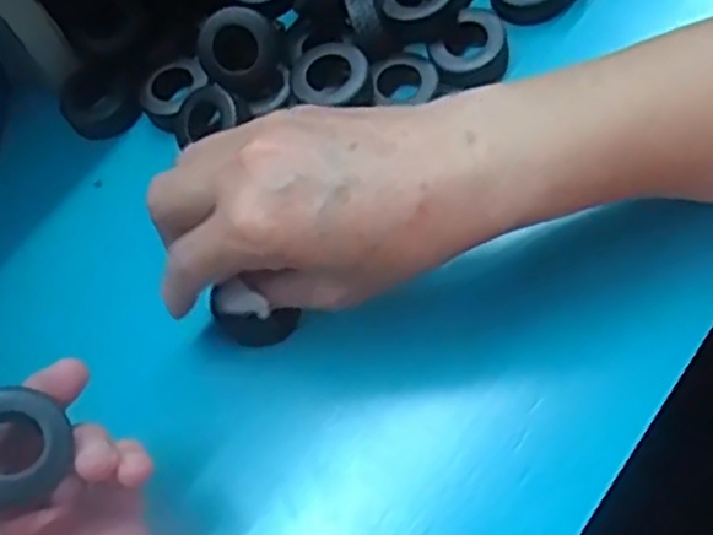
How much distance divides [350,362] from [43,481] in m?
0.137

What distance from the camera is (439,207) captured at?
0.284 metres

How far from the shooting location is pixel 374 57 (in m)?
0.409

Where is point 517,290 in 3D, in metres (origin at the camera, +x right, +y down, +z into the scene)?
(0.068, 0.010, 0.355)

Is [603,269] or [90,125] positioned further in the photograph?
[90,125]

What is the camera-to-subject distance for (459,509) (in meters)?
0.316

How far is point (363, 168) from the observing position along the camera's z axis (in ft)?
0.940

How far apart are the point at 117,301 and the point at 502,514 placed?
0.213m

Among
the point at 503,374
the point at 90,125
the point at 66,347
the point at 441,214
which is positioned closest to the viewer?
the point at 441,214

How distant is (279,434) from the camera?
1.207ft

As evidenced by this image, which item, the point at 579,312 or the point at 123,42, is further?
the point at 123,42

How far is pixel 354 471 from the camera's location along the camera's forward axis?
0.330m

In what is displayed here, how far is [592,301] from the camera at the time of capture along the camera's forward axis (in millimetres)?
347

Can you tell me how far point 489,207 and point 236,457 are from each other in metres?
0.165

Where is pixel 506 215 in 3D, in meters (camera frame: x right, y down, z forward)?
(0.050, -0.018, 0.284)

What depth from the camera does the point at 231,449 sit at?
37.1 centimetres

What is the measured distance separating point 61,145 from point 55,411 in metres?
0.209

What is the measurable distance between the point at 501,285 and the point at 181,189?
5.52 inches

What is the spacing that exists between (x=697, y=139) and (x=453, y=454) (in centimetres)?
14.6

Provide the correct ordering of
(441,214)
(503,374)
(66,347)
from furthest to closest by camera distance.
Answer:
(66,347) > (503,374) > (441,214)

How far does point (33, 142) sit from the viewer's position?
0.442 meters

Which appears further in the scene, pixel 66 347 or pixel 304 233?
pixel 66 347

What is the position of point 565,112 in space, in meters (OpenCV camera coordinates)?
(0.071, -0.053, 0.288)
